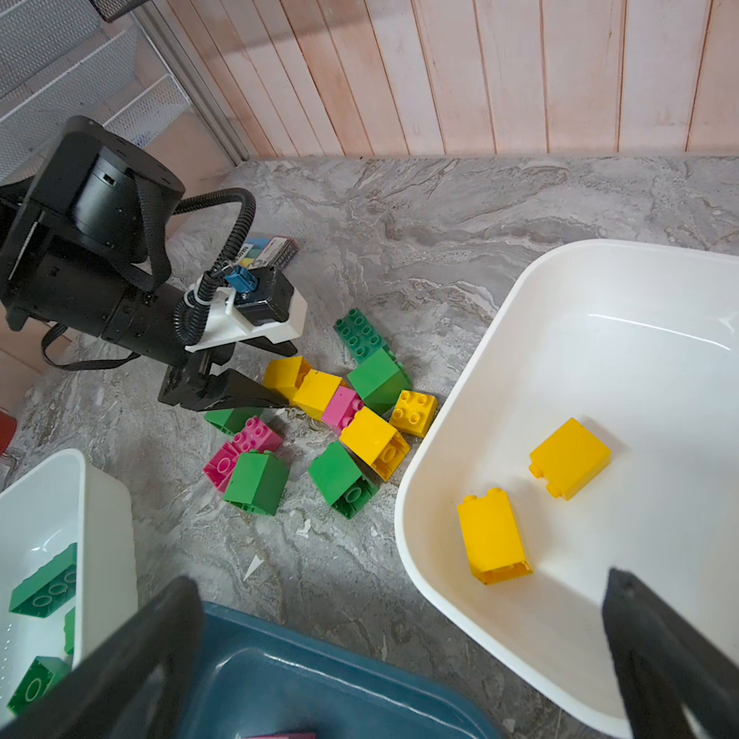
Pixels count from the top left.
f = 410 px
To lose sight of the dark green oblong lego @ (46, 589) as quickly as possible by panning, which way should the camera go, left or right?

right

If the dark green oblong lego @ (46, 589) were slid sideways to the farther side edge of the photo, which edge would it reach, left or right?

right

